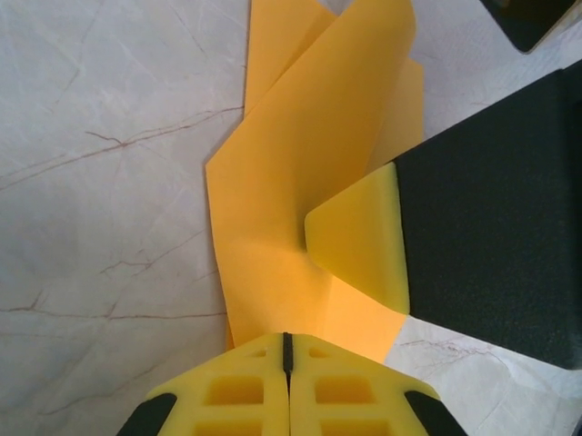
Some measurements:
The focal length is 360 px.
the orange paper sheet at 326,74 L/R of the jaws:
right
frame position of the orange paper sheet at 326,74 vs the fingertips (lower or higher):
higher
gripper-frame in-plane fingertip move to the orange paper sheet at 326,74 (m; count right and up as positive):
0.013, 0.063
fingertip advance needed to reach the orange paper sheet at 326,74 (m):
0.064
